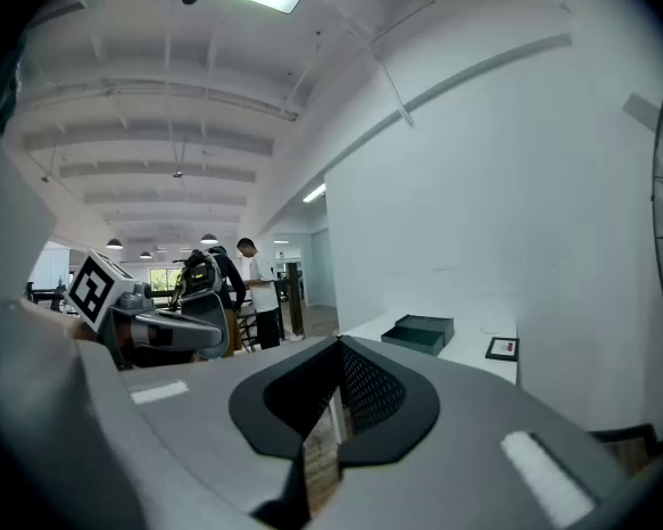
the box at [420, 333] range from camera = 26.0 inches
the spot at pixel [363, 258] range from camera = 51.5 inches
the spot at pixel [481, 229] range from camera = 25.4 inches
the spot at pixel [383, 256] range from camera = 45.4 inches
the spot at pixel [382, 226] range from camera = 44.8 inches
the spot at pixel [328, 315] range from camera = 145.1 inches
